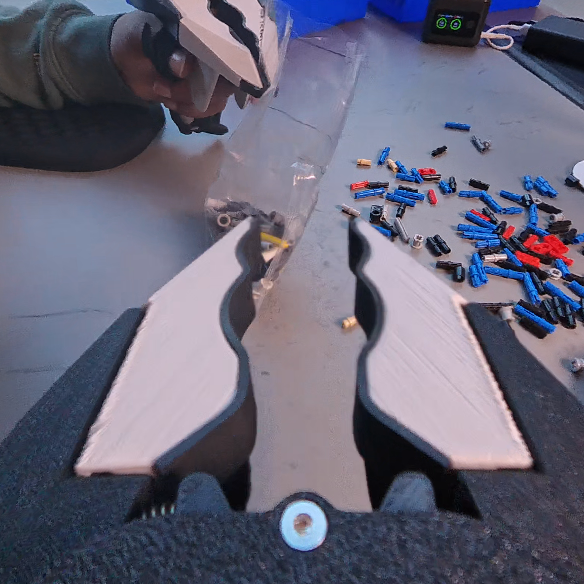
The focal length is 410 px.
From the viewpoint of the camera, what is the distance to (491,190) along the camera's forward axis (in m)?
0.321

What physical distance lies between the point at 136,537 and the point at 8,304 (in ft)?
0.841

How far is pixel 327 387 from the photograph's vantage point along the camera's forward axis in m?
0.219

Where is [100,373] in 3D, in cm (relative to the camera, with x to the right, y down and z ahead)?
(-3.6, 1.5, 8.0)

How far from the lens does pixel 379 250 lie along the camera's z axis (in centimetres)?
11.3

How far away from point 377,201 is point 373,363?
0.256 meters

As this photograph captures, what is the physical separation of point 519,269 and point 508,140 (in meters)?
0.175

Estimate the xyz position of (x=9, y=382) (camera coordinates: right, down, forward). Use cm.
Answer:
(-14.7, 4.6, 22.6)

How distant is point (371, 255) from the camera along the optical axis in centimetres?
11.2

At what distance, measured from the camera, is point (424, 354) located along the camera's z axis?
0.268ft

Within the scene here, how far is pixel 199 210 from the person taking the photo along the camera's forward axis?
31.2cm

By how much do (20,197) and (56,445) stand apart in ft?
1.057

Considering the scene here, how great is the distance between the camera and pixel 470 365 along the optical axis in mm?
79

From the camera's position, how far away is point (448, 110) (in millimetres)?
406

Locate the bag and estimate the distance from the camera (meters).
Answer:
[285, 145], 0.187 meters
